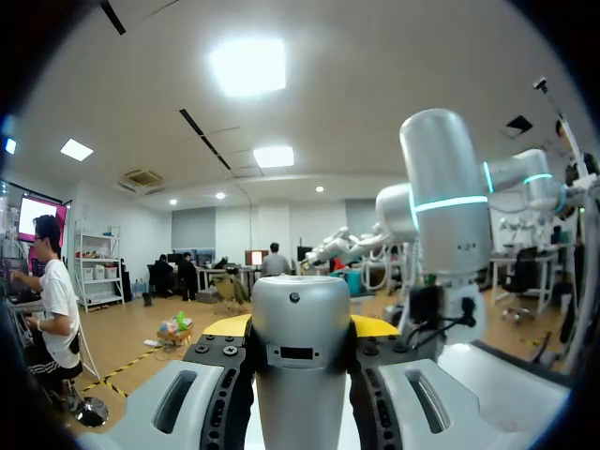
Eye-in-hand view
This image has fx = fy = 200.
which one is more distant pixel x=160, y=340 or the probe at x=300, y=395 I'd go with pixel x=160, y=340.
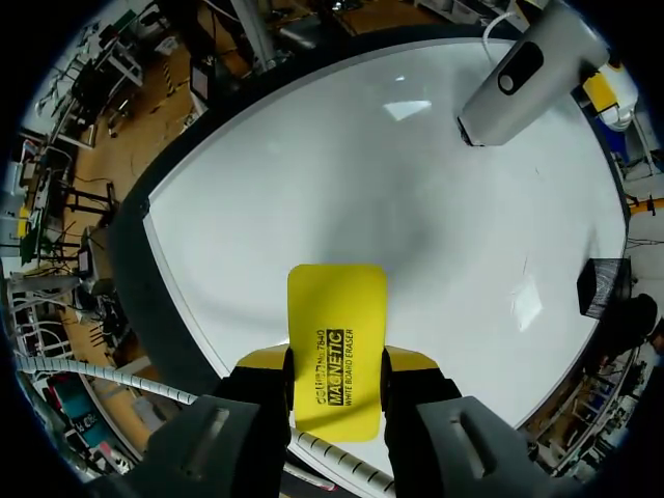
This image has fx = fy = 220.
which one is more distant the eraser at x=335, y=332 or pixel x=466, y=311 I'd go with pixel x=466, y=311.
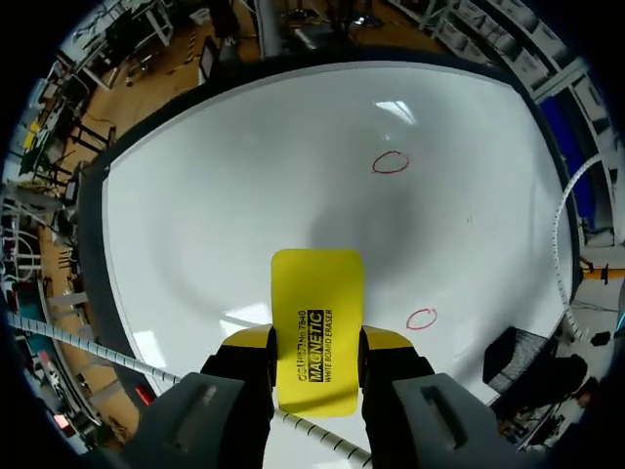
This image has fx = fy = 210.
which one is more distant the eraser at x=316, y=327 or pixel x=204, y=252 I'd go with pixel x=204, y=252.
